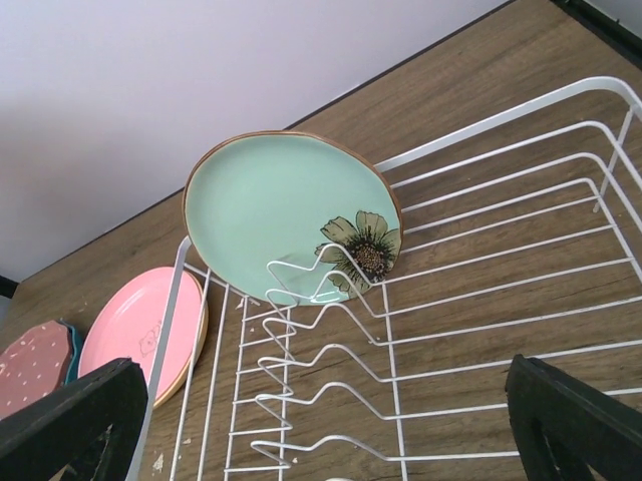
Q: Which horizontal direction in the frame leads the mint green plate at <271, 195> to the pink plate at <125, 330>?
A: left
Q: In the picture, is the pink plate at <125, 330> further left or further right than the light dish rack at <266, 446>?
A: left
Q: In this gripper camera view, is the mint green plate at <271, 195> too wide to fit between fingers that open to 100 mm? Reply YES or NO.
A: YES
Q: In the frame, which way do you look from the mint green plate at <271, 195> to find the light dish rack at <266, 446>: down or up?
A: down
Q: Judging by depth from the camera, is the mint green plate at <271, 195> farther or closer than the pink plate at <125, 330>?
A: closer
